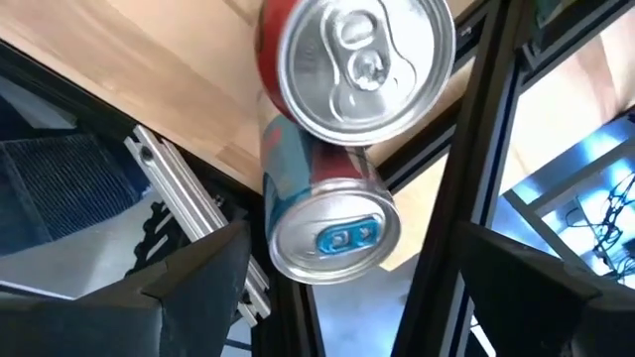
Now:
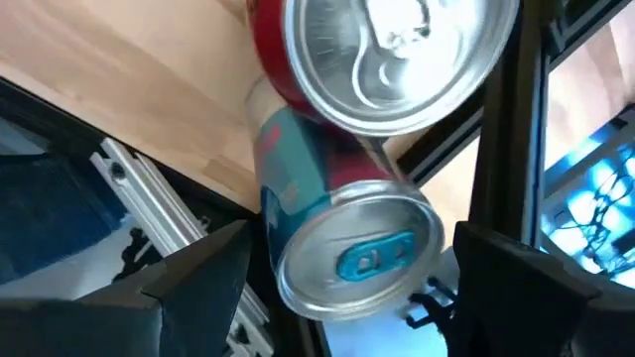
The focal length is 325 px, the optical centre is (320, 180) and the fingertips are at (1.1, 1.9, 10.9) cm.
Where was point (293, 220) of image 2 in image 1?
[284, 204]
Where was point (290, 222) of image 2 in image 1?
[281, 205]
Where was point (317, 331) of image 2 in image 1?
[306, 294]
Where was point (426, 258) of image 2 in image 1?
[388, 242]
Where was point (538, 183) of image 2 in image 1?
[491, 193]
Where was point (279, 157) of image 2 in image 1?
[277, 152]
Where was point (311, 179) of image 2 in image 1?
[299, 173]
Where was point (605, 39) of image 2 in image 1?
[596, 52]
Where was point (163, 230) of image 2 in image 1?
[183, 206]
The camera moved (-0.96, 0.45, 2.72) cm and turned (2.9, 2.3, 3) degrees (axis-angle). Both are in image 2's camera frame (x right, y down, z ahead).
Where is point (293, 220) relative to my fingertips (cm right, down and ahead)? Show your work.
Same point in image 1: (284, 204)
Lens distortion: small
With the camera's turn undone = (284, 204) rotated by (-2.9, -2.3, -3) degrees = (272, 223)
Parallax in x = 272 - 293 = -21 px
Pixels from centre = 272 - 320 = -48 px
Depth = (focal length × move right - pixels from centre × move ahead) / parallax = (325 × (-0.96) - (-48) × 2.72) / (-21) = (-312 - (-130.56)) / (-21) = -181.44 / (-21) = 8.6 cm
Right of the camera = (x - centre x) × depth / focal length = (293 - 320) × 8.6 / 325 = -0.7 cm
Down from the camera = (y - centre y) × depth / focal length = (220 - 180) × 8.6 / 325 = 1.1 cm
Offset = (right, down, depth) - fingertips = (-0.7, 1.1, 8.6) - (1.1, 1.9, 10.9) = (-1.8, -0.8, -2.3) cm
If I closed now, would that point be between the fingertips? maybe
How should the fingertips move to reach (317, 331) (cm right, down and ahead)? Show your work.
Same point in image 1: (306, 294)
Lens distortion: small, but the parallax is too slight for a reliable depth
Depth ≈ 16.8 cm
Right of the camera = (x - centre x) × depth / focal length = (317 - 320) × 16.8 / 325 = -0.2 cm
Down from the camera = (y - centre y) × depth / focal length = (331 - 180) × 16.8 / 325 = 7.8 cm
Offset = (right, down, depth) - fingertips = (-0.2, 7.8, 16.8) - (1.1, 1.9, 10.9) = (-1.3, 5.9, 5.9) cm
If I closed now, would that point be between the fingertips? no
